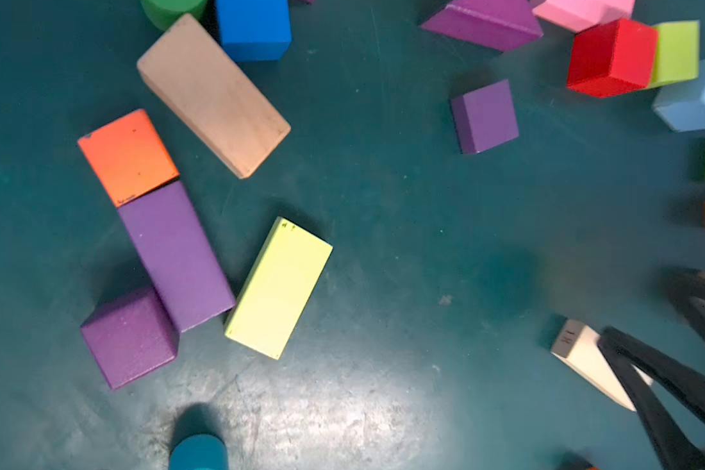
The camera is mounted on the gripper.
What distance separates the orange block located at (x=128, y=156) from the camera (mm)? 185 millimeters
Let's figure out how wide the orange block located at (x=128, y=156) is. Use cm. 3.0 centimeters
